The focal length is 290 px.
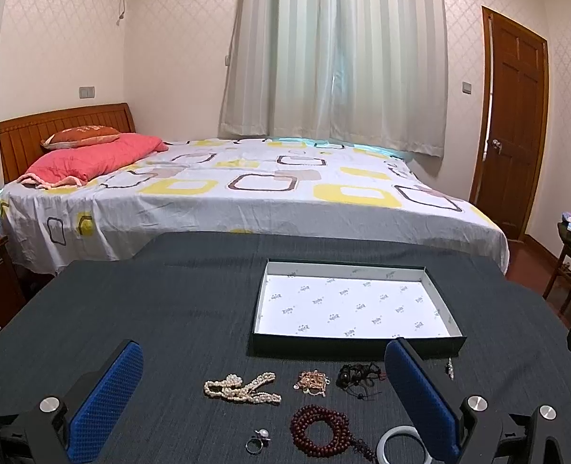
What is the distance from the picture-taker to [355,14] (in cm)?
164.3

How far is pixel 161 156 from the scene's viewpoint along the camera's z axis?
1578 millimetres

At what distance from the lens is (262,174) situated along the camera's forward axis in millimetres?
1109

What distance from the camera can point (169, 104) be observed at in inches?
82.02

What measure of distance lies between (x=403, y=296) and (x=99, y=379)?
0.542 m

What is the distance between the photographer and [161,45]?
1876 mm

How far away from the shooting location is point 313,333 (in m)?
0.427

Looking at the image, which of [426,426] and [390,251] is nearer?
[426,426]

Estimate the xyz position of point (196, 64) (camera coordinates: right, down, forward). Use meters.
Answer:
(-0.661, -1.330, 1.952)

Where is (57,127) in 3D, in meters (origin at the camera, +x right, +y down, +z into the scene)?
(-1.360, -0.687, 1.301)

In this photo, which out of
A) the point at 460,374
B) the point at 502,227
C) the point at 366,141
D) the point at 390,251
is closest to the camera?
the point at 460,374

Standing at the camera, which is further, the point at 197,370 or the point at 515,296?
the point at 515,296

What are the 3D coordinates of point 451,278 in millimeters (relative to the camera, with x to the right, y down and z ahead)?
(392, 99, 605)

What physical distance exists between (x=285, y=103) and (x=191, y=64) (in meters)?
0.832

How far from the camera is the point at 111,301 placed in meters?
0.462

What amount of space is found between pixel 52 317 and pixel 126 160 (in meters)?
1.178

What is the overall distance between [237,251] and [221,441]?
1.528ft

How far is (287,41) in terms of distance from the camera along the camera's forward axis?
1767 mm

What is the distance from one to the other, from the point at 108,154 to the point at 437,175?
2.295 meters

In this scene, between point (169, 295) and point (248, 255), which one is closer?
point (169, 295)

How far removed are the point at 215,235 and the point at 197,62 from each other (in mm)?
1859

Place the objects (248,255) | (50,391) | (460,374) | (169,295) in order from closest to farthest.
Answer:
(50,391) → (460,374) → (169,295) → (248,255)

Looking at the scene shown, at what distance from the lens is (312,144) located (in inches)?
79.51
